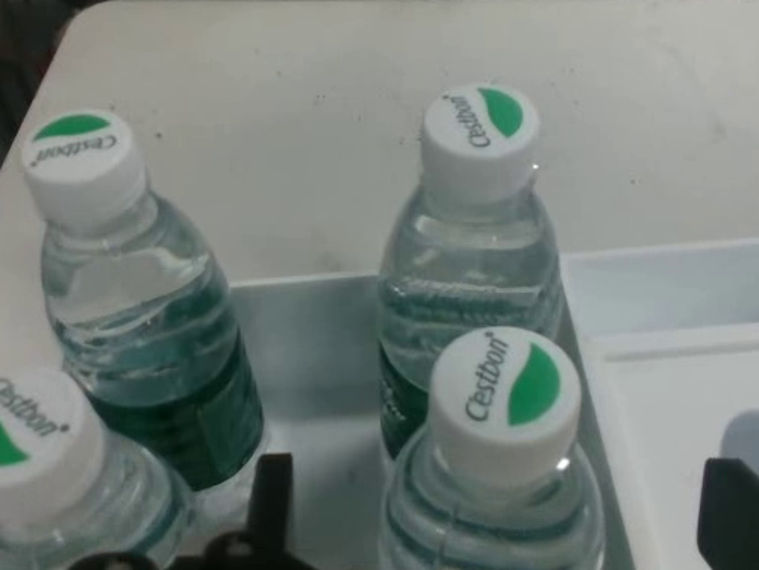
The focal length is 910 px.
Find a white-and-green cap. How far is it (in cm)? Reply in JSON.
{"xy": [506, 390], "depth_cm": 20.5}
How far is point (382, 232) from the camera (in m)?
0.48
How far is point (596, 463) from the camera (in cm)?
31.1
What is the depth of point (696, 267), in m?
0.36
